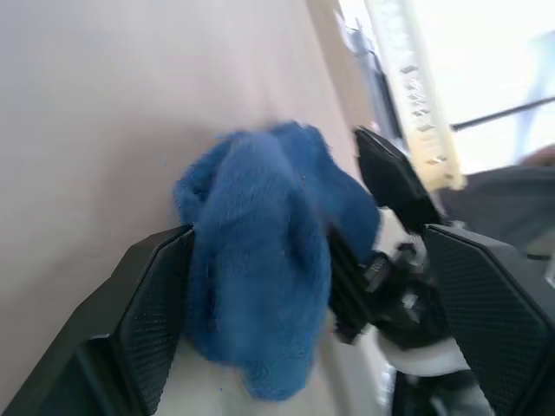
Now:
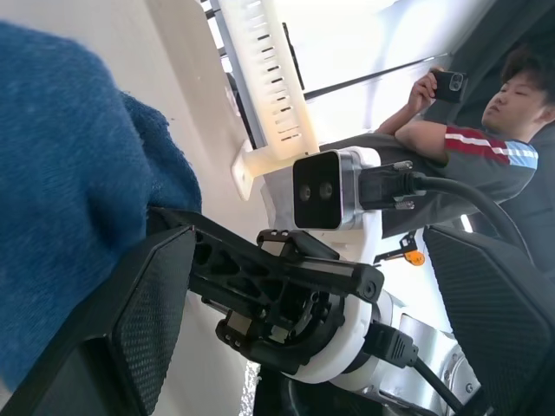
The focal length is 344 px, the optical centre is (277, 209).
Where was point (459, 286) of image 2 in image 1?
on the gripper
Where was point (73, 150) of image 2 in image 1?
moved
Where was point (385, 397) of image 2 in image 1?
hidden
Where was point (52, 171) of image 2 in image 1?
moved
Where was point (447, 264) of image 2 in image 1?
on the gripper
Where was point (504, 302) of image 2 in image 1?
on the gripper
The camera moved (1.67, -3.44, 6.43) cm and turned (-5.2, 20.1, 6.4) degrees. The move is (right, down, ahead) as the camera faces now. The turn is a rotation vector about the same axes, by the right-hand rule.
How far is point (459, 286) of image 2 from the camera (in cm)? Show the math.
Match in image 1: it moves with the camera, so can't triangulate
Depth by eye ≈ 8.1 cm
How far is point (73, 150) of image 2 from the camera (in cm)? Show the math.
Match in image 1: it moved, so can't triangulate
Depth by eye ≈ 7.5 cm
